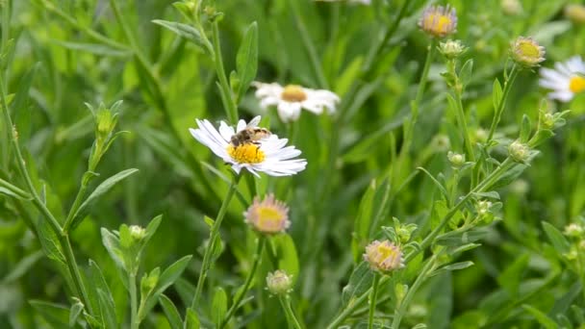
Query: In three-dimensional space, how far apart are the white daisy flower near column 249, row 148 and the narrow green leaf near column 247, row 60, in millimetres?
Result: 32 millimeters.
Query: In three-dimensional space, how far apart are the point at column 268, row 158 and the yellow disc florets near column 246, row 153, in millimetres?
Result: 13 millimeters.
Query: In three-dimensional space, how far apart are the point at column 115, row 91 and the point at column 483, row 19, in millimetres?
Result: 137 millimeters.
